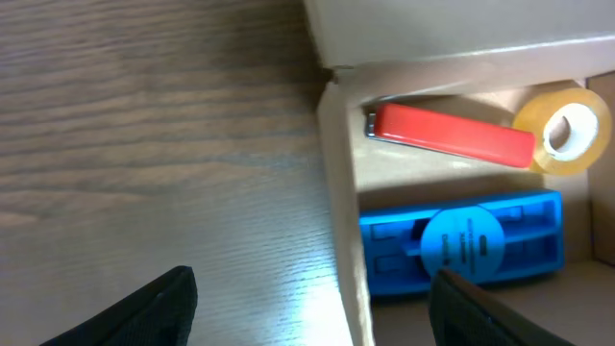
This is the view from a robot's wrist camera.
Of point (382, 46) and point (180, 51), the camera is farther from point (180, 51).
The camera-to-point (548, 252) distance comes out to 205 millimetres.
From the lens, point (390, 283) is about 196 millimetres away.
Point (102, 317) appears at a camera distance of 63 millimetres.
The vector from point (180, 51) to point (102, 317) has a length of 182 millimetres.
